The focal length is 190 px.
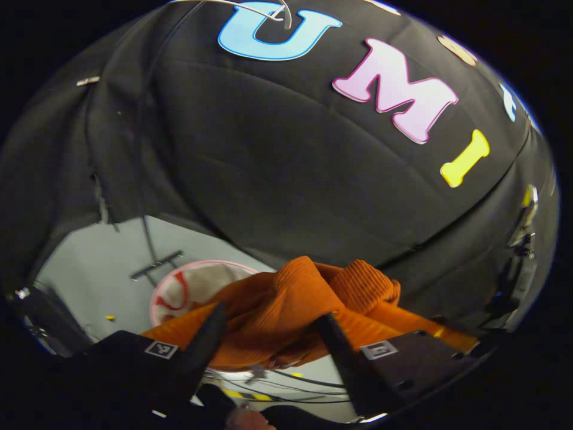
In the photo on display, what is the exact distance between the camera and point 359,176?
0.606 m

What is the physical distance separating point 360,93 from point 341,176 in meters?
0.323

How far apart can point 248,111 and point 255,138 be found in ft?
0.353

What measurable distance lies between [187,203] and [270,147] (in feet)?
2.109

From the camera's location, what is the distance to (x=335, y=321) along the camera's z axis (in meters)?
0.108

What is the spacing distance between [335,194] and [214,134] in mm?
496

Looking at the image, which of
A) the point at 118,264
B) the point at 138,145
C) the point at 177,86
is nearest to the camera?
the point at 177,86

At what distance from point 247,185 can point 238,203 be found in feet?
0.432

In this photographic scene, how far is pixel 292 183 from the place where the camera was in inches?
27.16

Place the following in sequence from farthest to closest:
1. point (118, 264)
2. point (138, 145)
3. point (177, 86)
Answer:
point (118, 264) > point (138, 145) > point (177, 86)

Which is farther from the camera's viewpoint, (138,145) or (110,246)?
(110,246)

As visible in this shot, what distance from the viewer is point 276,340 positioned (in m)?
0.121

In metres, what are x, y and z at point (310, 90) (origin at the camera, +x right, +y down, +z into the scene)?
(0.074, -0.384, 0.414)

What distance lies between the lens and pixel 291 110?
1.561ft

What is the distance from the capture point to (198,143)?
0.607 meters

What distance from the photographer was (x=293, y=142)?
1.839 feet

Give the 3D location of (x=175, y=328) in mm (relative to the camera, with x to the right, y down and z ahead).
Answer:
(-68, 81, 84)

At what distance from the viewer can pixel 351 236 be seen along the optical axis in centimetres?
83.5

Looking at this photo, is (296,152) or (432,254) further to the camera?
(432,254)

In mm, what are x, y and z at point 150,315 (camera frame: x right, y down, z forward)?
(-661, 567, 634)

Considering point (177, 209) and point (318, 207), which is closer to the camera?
point (318, 207)

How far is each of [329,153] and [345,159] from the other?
0.057 m

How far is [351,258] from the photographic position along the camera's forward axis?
0.967m
